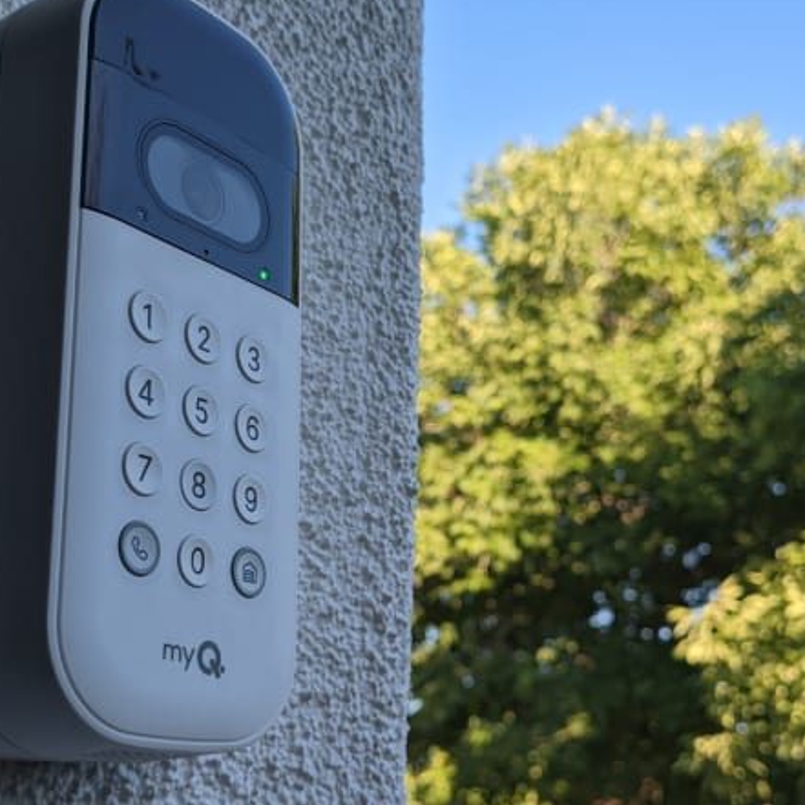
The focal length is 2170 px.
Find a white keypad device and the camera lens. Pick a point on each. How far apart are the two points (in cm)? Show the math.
White keypad device: at (88, 387), depth ≈ 42.4 cm
Camera lens: at (203, 185), depth ≈ 46.9 cm
Gap across the image ≈ 4.9 cm
Depth gap = 46.9 − 42.4 = 4.5 cm
Distance = √(gap across the image² + depth gap²) = √(4.9² + 4.5²) = 6.7 cm
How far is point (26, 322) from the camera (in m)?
0.43
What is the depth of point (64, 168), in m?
0.43
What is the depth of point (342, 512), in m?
0.56
